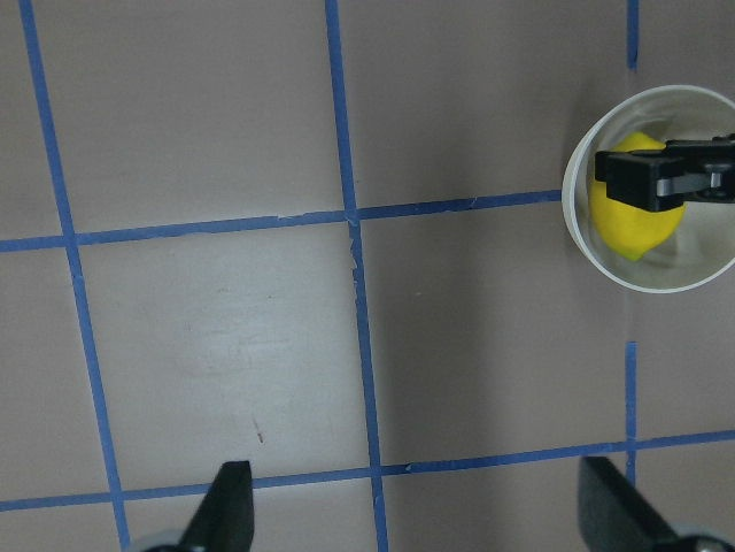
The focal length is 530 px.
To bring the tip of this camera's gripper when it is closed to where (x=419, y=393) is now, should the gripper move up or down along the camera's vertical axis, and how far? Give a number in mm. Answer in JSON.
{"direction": "down", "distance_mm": 48}

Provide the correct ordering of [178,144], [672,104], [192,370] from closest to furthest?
[672,104] < [178,144] < [192,370]

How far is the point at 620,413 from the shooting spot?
49.4cm

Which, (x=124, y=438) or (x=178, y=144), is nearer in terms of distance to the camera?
(x=178, y=144)

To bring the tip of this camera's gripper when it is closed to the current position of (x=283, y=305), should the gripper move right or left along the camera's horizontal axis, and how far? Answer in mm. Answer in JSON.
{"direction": "left", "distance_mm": 89}

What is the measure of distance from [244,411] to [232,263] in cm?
13.5

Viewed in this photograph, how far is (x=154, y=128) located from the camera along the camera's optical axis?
437 millimetres

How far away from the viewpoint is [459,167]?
451mm

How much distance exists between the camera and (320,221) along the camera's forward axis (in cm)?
45.5

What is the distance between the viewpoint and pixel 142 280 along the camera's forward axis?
0.459 meters

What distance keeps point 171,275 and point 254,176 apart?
0.366ft

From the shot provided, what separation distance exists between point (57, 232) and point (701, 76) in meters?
0.556

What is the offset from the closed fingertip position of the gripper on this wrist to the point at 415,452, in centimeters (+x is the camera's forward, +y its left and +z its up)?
(33.5, -2.9, -10.5)

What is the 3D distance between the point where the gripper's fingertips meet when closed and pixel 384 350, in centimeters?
31.7

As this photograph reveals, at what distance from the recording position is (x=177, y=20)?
1.387 ft

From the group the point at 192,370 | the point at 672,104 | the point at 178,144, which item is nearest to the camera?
the point at 672,104

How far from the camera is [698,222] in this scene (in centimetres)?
44.1

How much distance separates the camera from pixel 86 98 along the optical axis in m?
0.431

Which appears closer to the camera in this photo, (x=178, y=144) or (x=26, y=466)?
(x=178, y=144)

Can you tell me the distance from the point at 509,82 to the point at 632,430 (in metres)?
0.336

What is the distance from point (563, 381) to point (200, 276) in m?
0.338

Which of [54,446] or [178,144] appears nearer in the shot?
[178,144]

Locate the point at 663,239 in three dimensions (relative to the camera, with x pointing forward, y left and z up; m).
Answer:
(0.420, -0.231, 0.030)

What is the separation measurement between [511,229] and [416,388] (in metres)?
0.165

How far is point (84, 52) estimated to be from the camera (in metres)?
0.425

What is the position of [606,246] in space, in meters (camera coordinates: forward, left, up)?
(0.442, -0.196, 0.026)

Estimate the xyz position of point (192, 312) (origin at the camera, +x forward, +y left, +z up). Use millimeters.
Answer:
(465, 156, -30)
